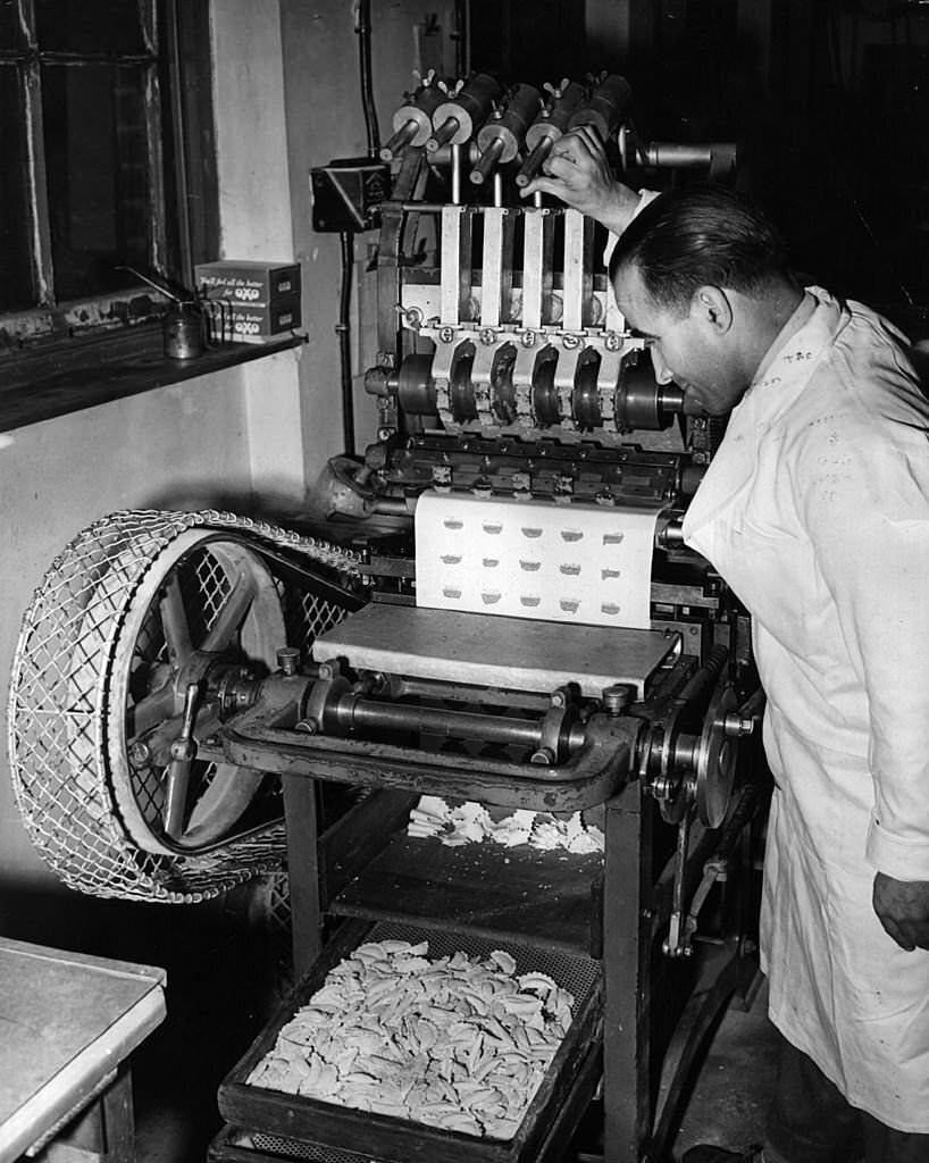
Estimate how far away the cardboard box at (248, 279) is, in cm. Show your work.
Opposite edges: (196, 280), (300, 284)
Real size ≈ 20.8 cm
Size in the image = √((300 - 196)² + (284 - 280)²) = 104 px
Focal length ≈ 1430 px
Depth = focal length · real size / size in the image = 1430 · 20.8 / 104 = 286.0 cm
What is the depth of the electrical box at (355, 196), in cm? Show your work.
Opposite edges: (310, 193), (390, 193)
Real size ≈ 15.7 cm
Size in the image = 390 - 310 = 80 px
Depth = focal length · real size / size in the image = 1430 · 15.7 / 80 = 280.6 cm
